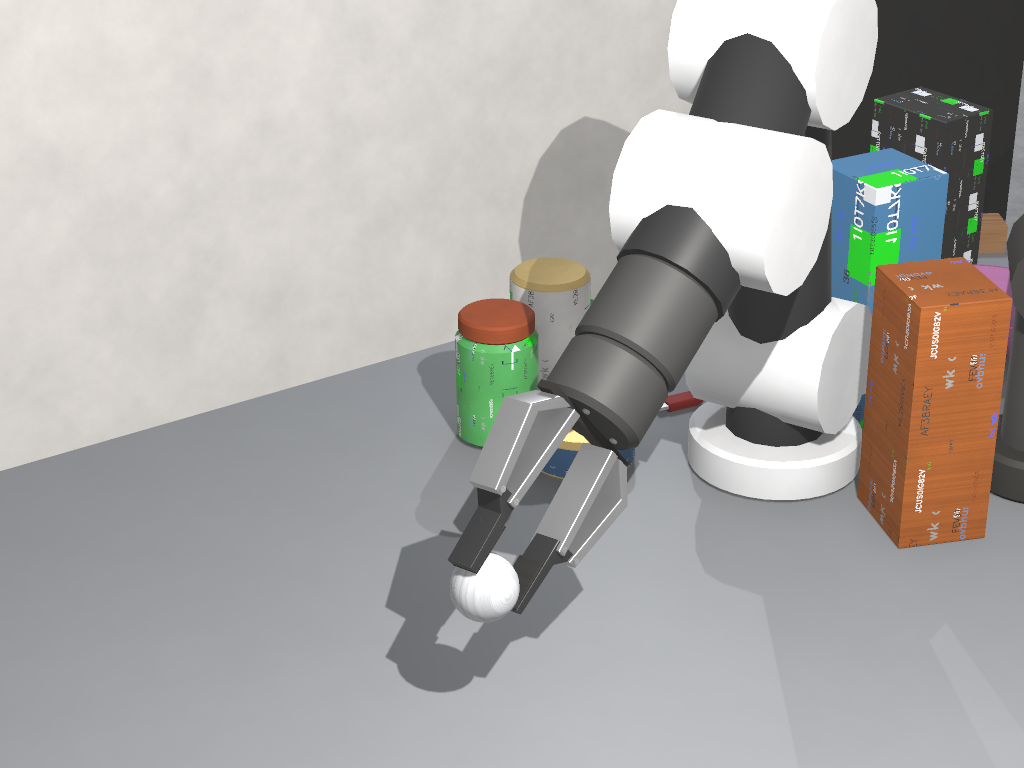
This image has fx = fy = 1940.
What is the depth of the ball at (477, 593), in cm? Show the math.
Physical size ≈ 4.1 cm
Edges: (454, 603), (517, 577)
Apparent size = sqrt((517 - 454)^2 + (603 - 577)^2) = 68 px
Depth = focal length * physical size / apparent size = 1940 * 4.1 / 68 = 117.0 cm
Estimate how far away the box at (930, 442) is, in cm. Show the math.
Physical size ≈ 21.0 cm
Edges: (922, 545), (946, 258)
Apparent size = sqrt((946 - 922)^2 + (545 - 258)^2) = 288 px
Depth = focal length * physical size / apparent size = 1940 * 21.0 / 288 = 141.5 cm
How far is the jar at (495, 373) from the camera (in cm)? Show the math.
Physical size ≈ 6.4 cm
Edges: (456, 373), (537, 373)
Apparent size = 537 - 456 = 81 px
Depth = focal length * physical size / apparent size = 1940 * 6.4 / 81 = 153.3 cm
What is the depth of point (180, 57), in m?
1.837
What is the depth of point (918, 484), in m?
1.394
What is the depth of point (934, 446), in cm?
138.3
